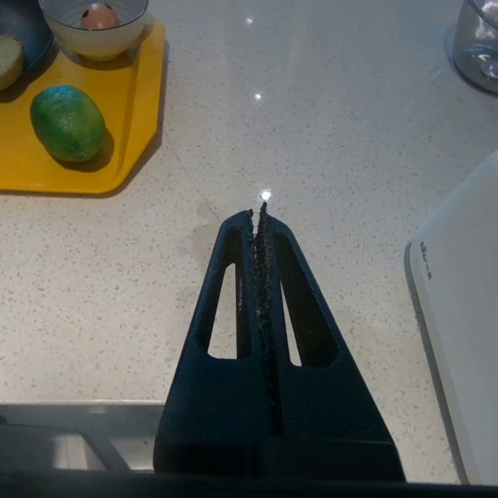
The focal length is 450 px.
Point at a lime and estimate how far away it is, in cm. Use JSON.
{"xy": [65, 113], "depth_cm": 38.9}
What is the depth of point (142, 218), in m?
0.403
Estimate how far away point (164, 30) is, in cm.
49.6
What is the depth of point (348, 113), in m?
0.480
